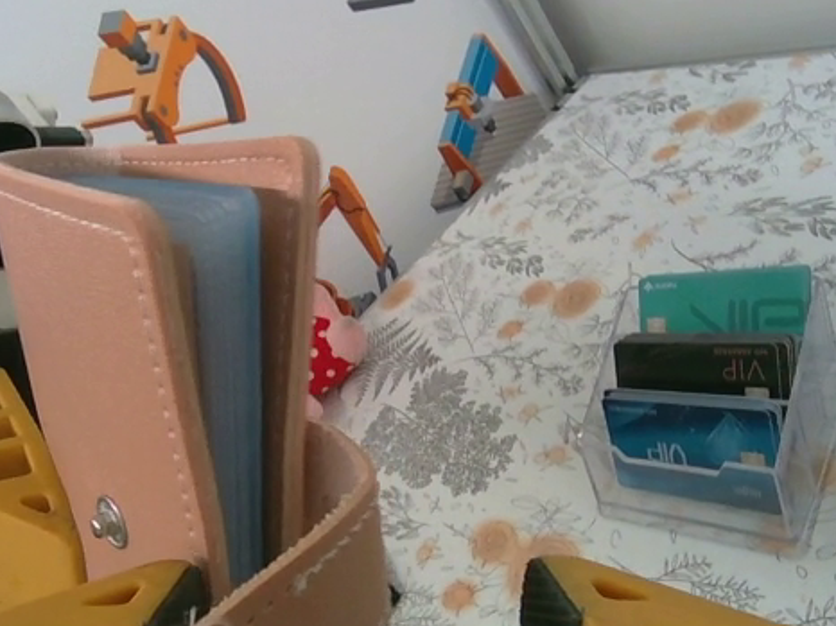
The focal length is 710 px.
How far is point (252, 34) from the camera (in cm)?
69.4
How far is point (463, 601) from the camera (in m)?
0.418
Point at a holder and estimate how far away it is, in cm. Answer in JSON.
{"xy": [756, 506], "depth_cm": 32.6}
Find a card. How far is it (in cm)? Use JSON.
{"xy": [740, 300], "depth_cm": 35.9}
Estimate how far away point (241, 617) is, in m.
0.075
